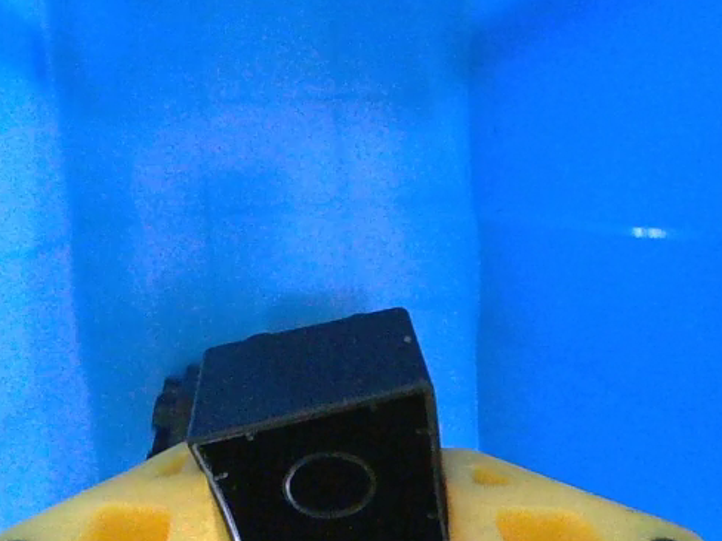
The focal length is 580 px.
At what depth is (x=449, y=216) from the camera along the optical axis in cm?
19.0

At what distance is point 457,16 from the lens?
181mm

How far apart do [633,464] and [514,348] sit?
5.3 centimetres

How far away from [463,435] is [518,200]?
84mm

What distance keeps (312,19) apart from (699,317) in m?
0.131

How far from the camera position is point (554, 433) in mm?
153

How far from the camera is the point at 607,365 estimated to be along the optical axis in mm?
130

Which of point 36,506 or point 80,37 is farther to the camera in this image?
point 80,37

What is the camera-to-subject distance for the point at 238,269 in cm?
17.8

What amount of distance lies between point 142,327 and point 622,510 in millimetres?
143

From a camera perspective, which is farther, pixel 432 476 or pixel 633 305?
pixel 633 305

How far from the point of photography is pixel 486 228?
0.185 meters

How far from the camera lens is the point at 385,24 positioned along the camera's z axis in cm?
17.7

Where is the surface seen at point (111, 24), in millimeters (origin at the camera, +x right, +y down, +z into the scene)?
(-71, -70, 160)

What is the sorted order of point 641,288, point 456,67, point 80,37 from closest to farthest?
point 641,288 → point 80,37 → point 456,67

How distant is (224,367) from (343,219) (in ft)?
0.331

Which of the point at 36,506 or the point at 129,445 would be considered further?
the point at 129,445

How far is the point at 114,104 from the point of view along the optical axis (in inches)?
6.45

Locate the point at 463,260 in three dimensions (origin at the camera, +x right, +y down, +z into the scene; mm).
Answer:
(34, -3, 192)

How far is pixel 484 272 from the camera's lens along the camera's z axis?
0.621ft

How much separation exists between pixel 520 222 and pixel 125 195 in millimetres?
114

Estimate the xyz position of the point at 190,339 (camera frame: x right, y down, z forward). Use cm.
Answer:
(-5.3, 2.1, 17.8)

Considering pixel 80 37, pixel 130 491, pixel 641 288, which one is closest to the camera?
pixel 130 491
